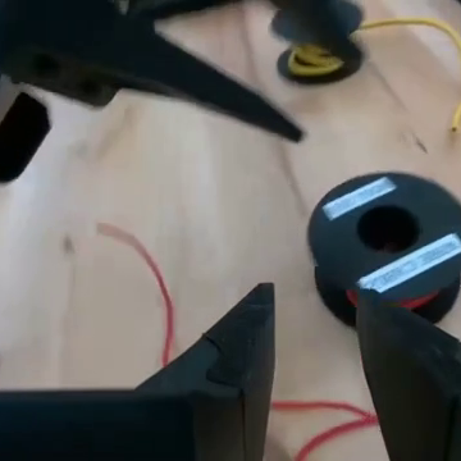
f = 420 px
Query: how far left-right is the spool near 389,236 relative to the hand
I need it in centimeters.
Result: right: 3.9
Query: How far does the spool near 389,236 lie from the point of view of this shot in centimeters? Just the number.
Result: 18.7
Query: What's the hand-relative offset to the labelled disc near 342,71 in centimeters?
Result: right: 3.6, up: 6.1, forward: 23.6
